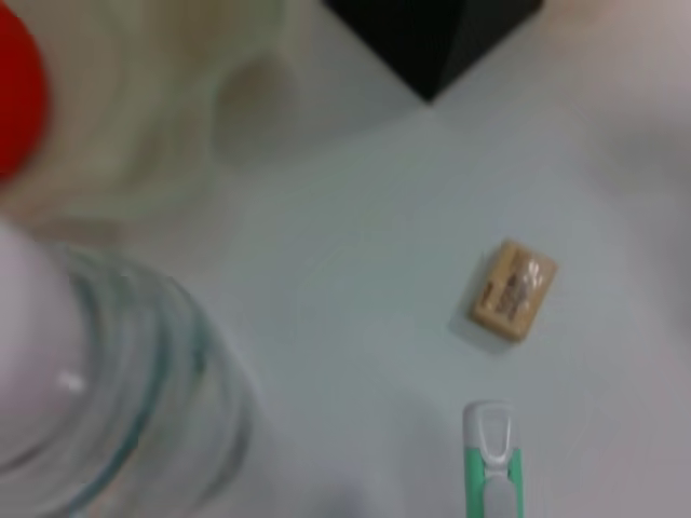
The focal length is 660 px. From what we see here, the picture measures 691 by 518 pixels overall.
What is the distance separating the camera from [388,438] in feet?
0.80

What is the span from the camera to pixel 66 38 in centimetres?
27.4

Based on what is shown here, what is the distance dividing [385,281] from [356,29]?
11.0cm

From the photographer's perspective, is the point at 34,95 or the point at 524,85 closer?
the point at 34,95

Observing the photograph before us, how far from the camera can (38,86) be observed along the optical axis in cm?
25.0

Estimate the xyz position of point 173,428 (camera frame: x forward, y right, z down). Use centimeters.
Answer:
(12.4, -3.1, 3.1)

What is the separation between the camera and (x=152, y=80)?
0.893ft

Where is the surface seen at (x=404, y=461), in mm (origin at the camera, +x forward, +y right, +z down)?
(242, 24, 73)

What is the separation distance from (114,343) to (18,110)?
171mm

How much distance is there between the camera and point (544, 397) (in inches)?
9.88

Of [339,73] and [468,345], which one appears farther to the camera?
[339,73]

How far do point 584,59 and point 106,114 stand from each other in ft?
0.68

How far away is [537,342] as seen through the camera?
25.7 centimetres

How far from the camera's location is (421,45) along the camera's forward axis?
0.25m

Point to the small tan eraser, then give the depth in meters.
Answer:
[515,290], 0.253 meters

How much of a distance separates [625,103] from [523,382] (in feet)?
0.44

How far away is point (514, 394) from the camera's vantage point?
0.25 meters
